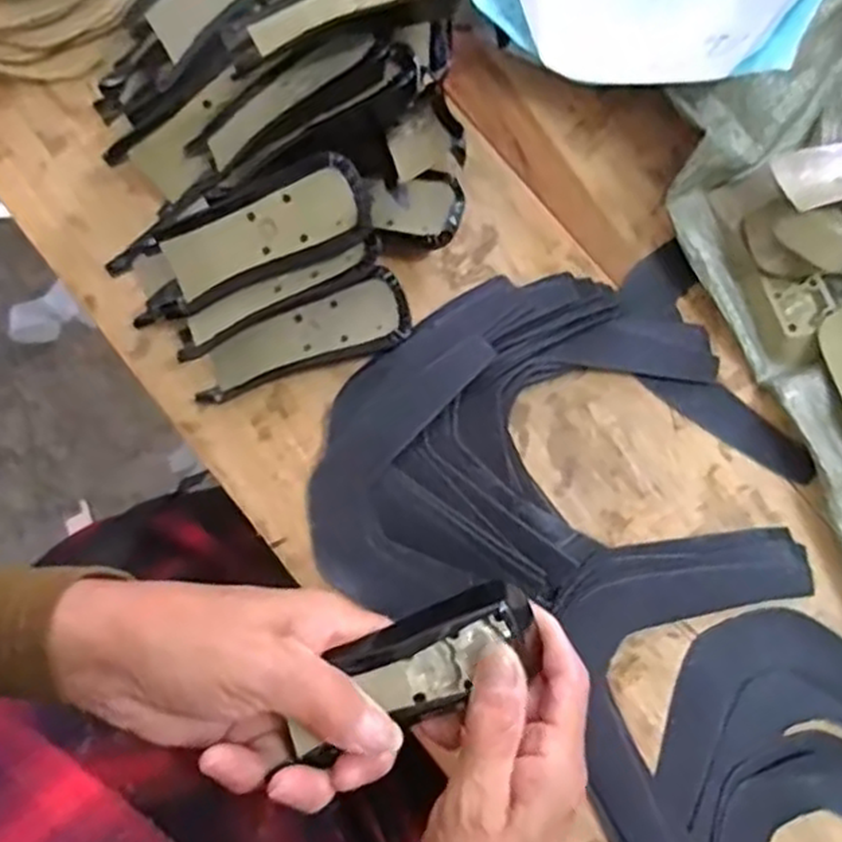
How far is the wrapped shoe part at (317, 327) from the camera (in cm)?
40.1
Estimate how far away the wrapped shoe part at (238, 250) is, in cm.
38.4
